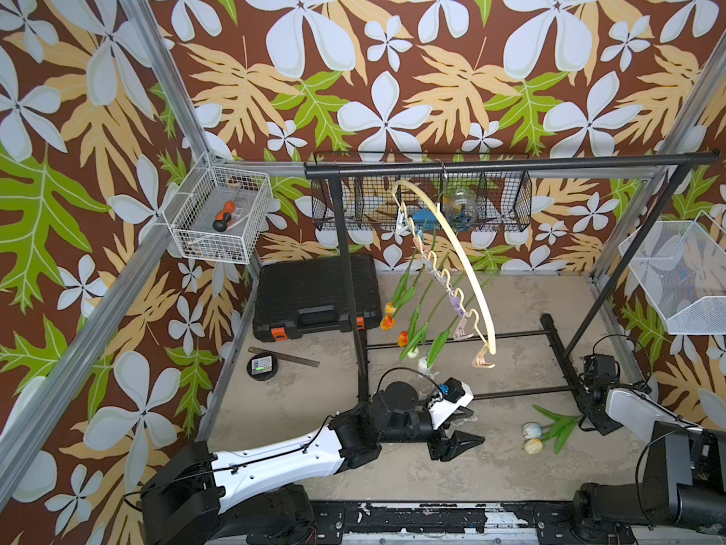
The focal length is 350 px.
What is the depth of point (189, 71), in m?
0.79
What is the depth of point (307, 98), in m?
0.83
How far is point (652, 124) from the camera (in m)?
0.88
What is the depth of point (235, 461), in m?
0.46
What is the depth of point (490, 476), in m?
0.83
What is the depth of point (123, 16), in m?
0.69
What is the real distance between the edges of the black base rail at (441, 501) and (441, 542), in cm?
7.7
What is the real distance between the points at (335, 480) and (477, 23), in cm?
102.9
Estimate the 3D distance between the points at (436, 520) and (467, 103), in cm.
94.8
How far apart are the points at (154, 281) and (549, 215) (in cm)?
105.7
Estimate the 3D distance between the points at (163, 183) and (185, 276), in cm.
21.5
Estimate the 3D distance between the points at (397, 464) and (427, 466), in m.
0.07
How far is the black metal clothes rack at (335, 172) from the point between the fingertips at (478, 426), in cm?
51.7
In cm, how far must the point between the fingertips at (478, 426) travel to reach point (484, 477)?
22.4
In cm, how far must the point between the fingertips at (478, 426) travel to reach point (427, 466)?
23.1
